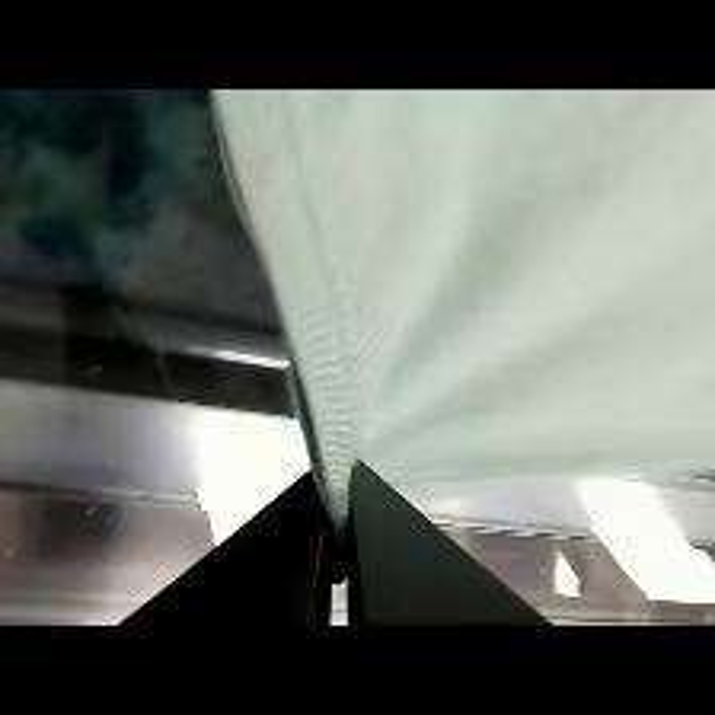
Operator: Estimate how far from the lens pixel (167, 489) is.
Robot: About 27.7 cm
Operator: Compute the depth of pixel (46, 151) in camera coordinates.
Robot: About 21.2 cm
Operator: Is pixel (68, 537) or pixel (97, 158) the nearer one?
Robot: Pixel (97, 158)
